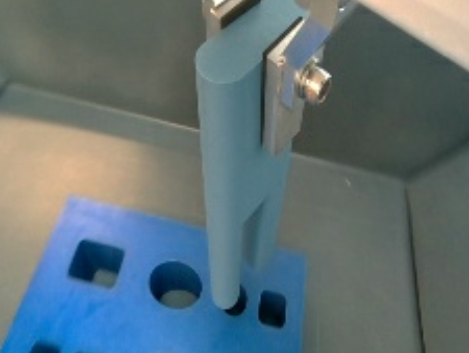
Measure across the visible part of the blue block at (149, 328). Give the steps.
Actual span ≈ 23.0 cm
Edge pixels: (13, 322), (300, 336)
Span in the image = √((300 - 13)² + (336 - 322)²) = 287 px
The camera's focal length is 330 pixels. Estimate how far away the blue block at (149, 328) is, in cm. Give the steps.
Depth = focal length × actual span / span in the image = 330 × 23.0 / 287 = 26.4 cm
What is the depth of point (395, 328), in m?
0.327
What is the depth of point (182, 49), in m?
0.373
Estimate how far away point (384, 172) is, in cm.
40.8
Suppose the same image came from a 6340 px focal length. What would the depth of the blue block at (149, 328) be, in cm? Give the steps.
Depth = focal length × actual span / span in the image = 6340 × 23.0 / 287 = 508.1 cm
